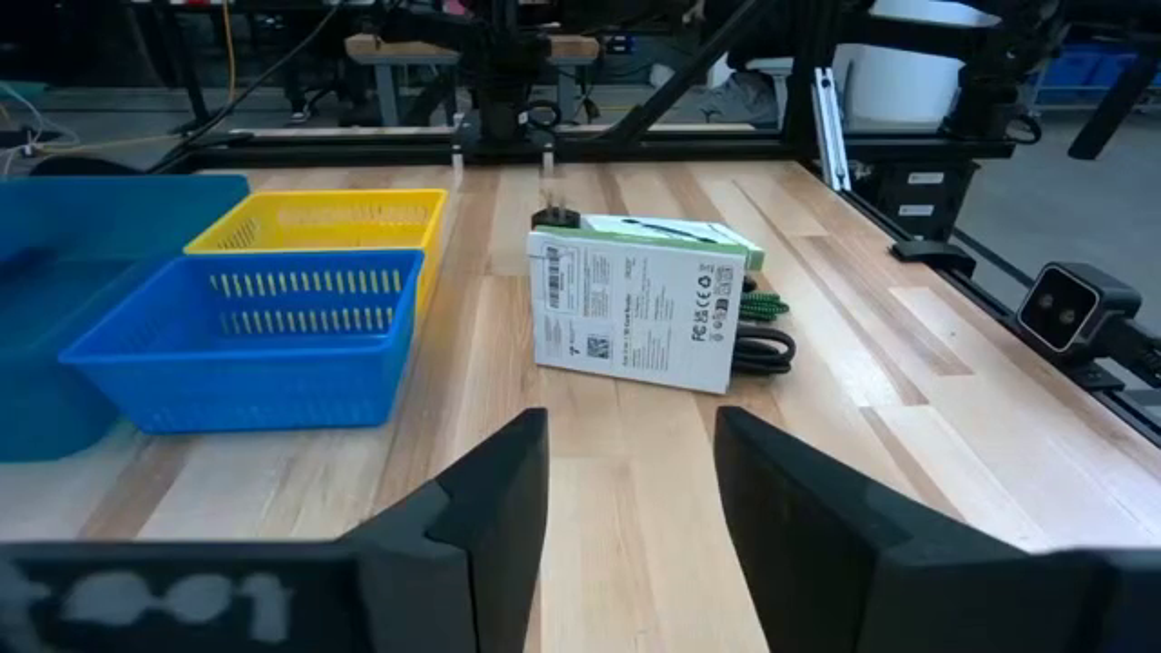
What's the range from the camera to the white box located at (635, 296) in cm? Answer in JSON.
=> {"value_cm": 32.4}
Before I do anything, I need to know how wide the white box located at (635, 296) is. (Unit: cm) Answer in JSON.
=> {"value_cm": 11.6}
